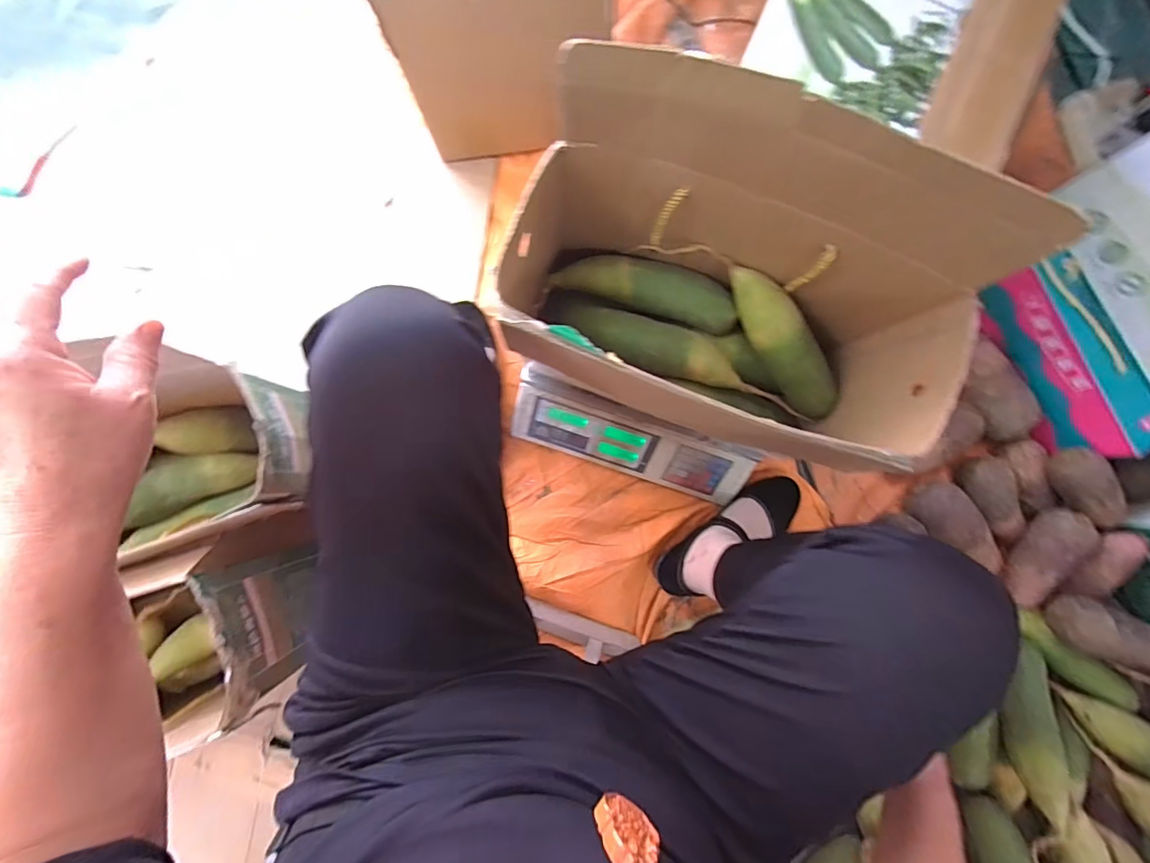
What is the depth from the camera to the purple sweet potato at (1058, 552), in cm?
67.6
